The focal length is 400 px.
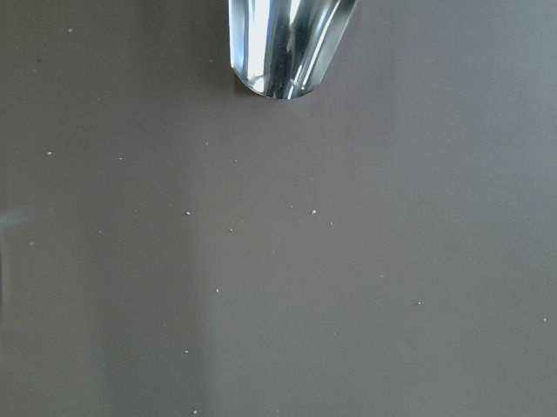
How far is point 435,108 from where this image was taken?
12.95 inches

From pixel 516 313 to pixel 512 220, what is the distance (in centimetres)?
8.4

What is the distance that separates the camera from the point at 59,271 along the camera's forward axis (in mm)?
331

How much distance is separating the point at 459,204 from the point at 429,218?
2.7cm

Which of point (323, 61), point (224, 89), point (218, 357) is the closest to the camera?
point (323, 61)

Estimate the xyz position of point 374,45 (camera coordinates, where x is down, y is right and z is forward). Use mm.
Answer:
(-129, 76, 321)

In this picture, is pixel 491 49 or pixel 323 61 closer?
pixel 323 61

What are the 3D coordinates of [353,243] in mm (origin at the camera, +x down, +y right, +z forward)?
(31, 63, 340)

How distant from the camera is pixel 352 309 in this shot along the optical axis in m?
0.347

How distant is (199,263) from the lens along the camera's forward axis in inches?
13.22

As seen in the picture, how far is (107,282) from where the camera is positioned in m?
0.334

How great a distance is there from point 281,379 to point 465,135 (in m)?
0.260

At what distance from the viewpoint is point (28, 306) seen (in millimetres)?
334

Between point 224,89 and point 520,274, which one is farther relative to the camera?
point 520,274

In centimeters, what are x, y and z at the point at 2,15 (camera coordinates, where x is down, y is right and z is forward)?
(-14.7, -21.2, 30.6)

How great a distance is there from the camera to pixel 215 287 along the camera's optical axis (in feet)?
1.112

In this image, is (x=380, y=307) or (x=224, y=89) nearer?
(x=224, y=89)

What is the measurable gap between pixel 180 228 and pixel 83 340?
0.127 metres

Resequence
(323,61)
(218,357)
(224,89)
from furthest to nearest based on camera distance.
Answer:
1. (218,357)
2. (224,89)
3. (323,61)

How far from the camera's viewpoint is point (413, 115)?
329 mm

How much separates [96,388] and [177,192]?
0.185 m

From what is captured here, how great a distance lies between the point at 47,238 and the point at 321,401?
0.271 meters

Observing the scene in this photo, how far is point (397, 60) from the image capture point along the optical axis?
1.059 feet
